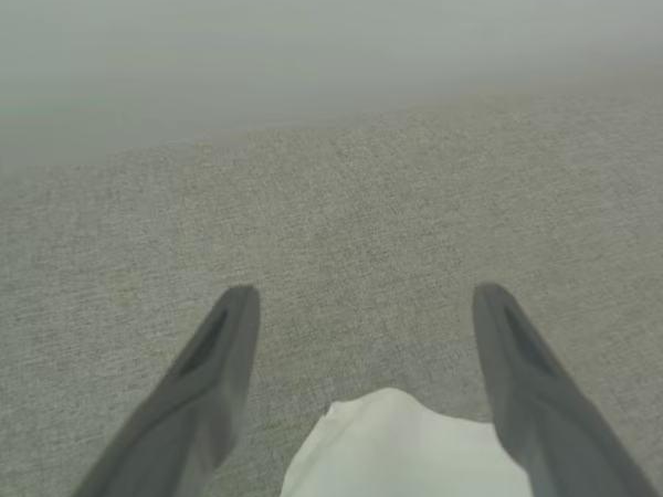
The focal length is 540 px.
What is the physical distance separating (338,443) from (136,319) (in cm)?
8.8

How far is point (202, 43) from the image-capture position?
38.1 cm

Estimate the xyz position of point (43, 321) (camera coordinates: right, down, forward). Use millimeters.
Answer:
(-104, 27, 205)

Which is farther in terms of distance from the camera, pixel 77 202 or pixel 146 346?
pixel 77 202

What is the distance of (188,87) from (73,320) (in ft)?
0.808

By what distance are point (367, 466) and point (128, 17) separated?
31.3 cm

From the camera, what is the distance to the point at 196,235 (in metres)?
0.232

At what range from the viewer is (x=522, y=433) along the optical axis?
0.249 feet

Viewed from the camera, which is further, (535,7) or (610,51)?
(610,51)

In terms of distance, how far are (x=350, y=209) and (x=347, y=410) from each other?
0.311 ft

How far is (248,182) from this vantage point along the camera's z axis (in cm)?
25.5

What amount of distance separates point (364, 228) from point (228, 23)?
21.4 centimetres

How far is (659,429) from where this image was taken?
18.2 centimetres

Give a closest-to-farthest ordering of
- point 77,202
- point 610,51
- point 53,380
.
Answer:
point 53,380 → point 77,202 → point 610,51

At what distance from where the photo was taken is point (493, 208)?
24.6 cm

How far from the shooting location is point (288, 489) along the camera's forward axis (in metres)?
0.169

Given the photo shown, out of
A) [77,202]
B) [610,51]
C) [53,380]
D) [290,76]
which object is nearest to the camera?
[53,380]

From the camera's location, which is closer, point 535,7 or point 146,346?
point 146,346

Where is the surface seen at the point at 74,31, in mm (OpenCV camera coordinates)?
(-158, -135, 351)

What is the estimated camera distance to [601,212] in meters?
0.247

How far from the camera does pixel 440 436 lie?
178 mm

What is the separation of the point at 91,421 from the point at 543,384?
0.155 meters

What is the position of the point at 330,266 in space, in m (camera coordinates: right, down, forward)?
(0.000, 0.007, 0.222)
